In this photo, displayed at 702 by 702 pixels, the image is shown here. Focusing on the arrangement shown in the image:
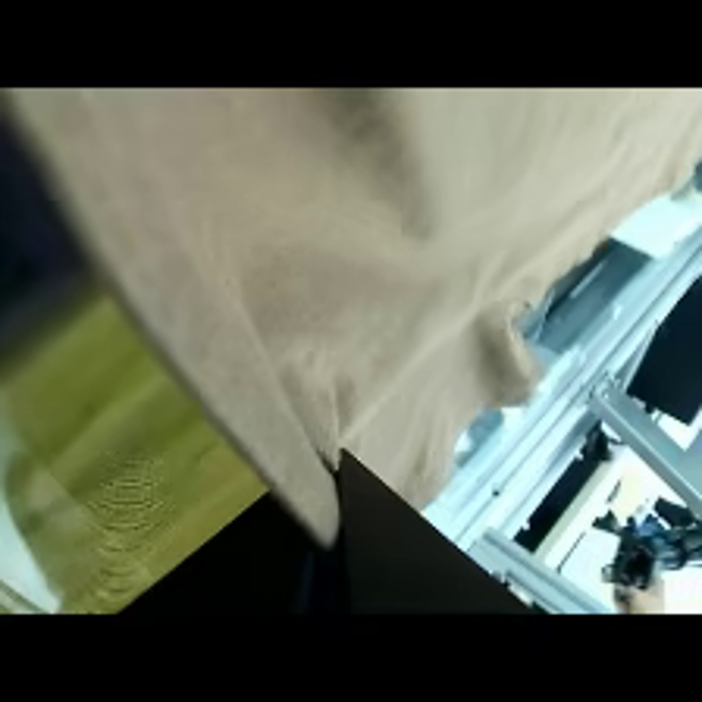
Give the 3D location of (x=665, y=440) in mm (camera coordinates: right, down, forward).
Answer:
(268, 61, 595)

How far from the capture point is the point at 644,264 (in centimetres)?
58.8

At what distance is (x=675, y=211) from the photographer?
59.9cm

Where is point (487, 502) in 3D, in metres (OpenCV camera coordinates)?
(0.117, 0.103, 0.552)

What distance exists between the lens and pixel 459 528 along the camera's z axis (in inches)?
21.02

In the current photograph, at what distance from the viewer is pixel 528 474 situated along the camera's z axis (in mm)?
584

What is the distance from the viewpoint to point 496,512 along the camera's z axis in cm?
55.5

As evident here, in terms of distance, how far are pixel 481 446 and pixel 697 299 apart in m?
0.364

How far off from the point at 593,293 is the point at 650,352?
0.768ft

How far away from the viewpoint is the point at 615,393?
62.2cm

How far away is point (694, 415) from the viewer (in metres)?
0.746

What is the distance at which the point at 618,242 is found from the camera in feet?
1.918

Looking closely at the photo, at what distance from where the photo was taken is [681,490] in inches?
22.29

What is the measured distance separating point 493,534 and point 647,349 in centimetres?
31.3

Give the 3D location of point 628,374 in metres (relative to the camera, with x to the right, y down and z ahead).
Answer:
(0.298, 0.011, 0.745)
